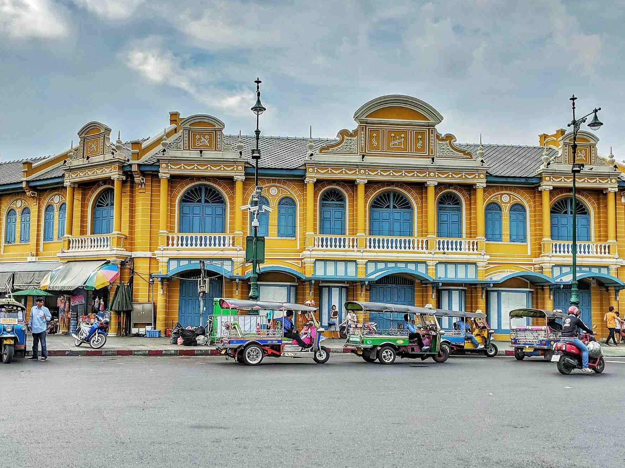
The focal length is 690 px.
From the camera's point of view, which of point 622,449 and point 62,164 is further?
point 62,164

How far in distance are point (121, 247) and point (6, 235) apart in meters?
7.41

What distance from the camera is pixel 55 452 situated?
7.26 metres

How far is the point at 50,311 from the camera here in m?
30.6

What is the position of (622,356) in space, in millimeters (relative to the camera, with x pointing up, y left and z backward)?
(-4159, -10503, -23324)

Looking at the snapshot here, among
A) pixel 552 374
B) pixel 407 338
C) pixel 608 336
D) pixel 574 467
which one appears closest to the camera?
pixel 574 467

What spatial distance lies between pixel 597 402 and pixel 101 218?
916 inches

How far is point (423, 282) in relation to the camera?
29338mm

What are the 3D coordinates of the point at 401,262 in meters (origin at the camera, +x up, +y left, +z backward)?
(-1.23, -3.76, -29.14)

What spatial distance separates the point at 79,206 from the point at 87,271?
356cm

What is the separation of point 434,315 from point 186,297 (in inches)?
488

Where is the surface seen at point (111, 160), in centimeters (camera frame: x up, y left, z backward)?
(304, 836, -2845)

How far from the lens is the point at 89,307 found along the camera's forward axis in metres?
29.4

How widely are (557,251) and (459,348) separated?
35.1 ft

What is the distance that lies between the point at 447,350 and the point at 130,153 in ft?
54.3

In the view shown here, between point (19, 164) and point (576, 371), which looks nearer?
point (576, 371)

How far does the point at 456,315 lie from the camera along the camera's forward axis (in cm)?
2140

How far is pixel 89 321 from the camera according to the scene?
2259 cm

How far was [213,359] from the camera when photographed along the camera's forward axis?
64.3 ft

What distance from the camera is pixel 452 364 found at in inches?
743

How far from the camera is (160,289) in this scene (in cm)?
2811

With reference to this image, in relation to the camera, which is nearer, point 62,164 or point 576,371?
point 576,371

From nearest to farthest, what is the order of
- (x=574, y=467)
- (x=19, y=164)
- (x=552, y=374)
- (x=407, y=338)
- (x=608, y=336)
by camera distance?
(x=574, y=467) < (x=552, y=374) < (x=407, y=338) < (x=608, y=336) < (x=19, y=164)
